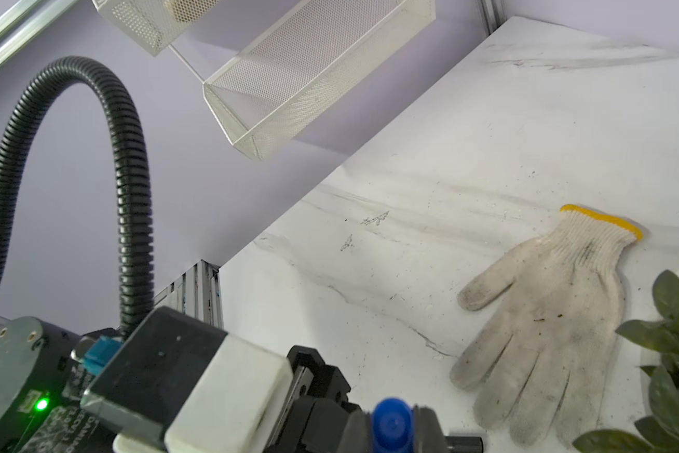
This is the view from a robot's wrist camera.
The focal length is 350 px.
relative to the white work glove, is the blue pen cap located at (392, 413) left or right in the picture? left
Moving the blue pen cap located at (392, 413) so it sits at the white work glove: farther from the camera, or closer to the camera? farther
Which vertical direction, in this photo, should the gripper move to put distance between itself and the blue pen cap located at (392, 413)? down
